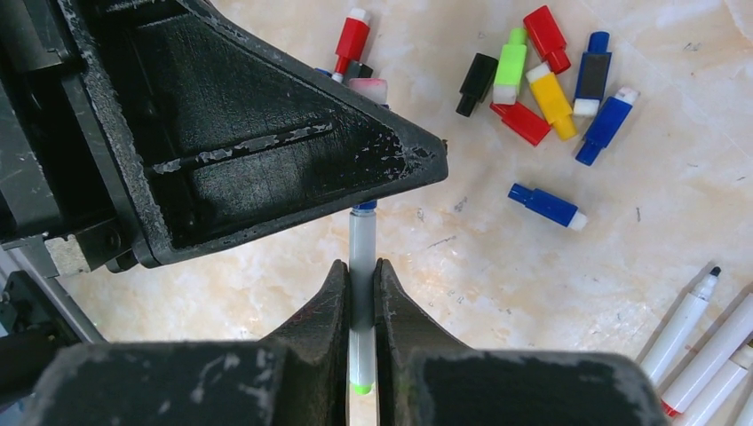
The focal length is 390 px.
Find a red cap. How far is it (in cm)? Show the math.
Location: (521, 119)
Opposite edges: (502, 105), (543, 136)
Apparent size = sqrt((543 - 502)^2 + (136 - 105)^2) = 51 px
Real size: about 2.8 cm
Distance = focal length * real size / apparent size = 390 * 2.8 / 51 = 21.4 cm
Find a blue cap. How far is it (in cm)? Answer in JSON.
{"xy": [599, 37], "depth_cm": 18.9}
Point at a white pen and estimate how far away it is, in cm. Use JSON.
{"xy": [670, 341], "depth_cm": 18.7}
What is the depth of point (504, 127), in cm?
21.7
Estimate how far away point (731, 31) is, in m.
0.176
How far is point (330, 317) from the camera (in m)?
0.089
